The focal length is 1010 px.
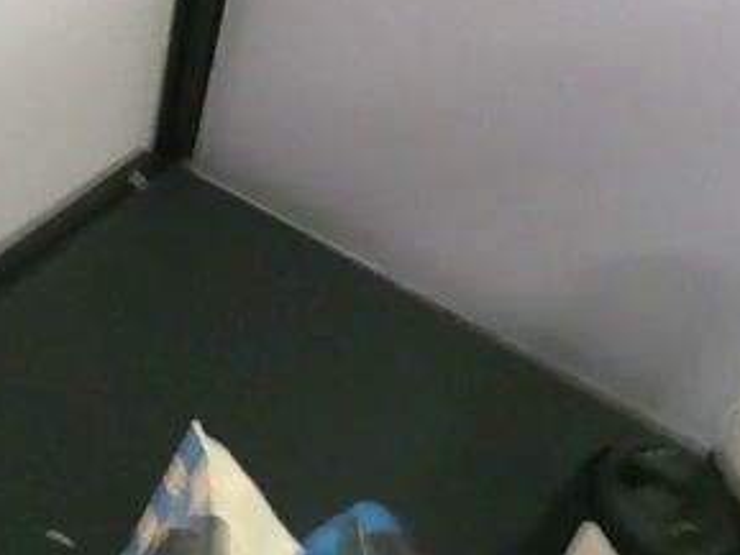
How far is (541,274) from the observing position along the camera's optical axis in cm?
74.3

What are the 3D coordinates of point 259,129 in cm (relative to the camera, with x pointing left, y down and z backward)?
(8.8, -11.7, -78.7)

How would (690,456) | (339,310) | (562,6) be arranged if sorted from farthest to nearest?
(339,310)
(562,6)
(690,456)

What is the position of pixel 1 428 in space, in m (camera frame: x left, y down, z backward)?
(0.209, 0.085, -0.555)

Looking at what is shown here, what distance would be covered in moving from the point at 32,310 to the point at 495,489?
1.013 feet

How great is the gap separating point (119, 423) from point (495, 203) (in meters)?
0.311

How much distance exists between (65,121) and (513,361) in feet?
1.149

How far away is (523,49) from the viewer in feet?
2.168

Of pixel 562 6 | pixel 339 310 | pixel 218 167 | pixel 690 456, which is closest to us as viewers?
pixel 690 456

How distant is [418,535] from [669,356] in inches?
10.02

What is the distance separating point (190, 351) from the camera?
0.637 metres

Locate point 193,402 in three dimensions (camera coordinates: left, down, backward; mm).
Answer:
(108, 76, -607)

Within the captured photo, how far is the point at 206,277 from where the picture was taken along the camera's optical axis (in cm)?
69.2

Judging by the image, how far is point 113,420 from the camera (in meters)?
0.581

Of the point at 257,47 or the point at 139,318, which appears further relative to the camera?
the point at 257,47

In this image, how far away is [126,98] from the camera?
0.732 m

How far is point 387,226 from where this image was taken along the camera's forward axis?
781mm

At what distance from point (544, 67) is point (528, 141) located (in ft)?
0.178

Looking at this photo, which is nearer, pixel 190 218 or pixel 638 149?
pixel 638 149

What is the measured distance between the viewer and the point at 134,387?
0.603 metres

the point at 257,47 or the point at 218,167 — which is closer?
the point at 257,47

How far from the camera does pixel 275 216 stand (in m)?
0.762

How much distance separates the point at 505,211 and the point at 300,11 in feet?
0.672
